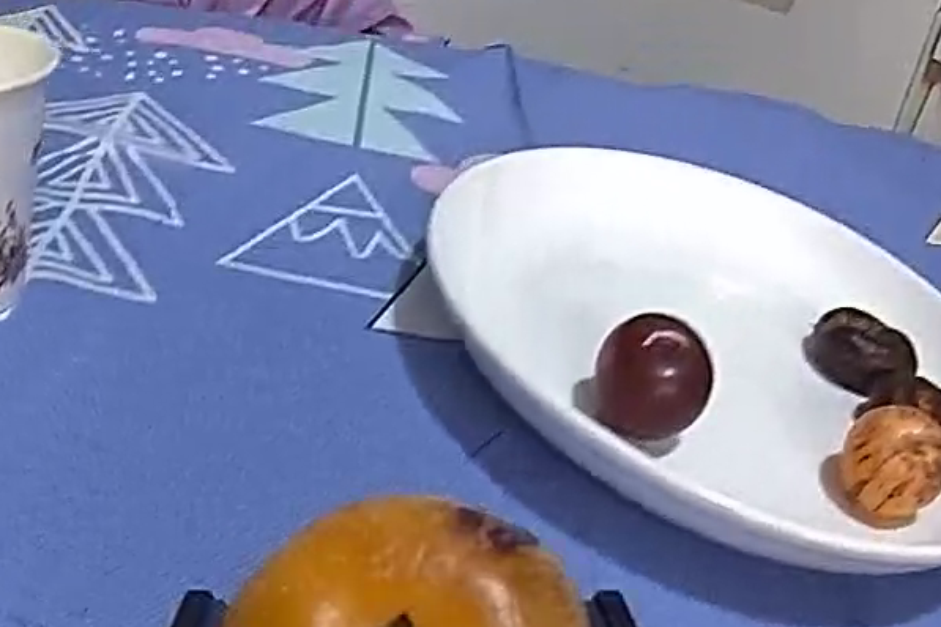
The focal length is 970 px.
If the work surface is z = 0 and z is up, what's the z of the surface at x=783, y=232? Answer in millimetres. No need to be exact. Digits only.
23
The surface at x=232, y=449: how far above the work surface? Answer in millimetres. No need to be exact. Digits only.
0
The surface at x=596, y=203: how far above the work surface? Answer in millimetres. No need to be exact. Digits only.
17
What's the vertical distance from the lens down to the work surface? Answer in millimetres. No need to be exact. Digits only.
195
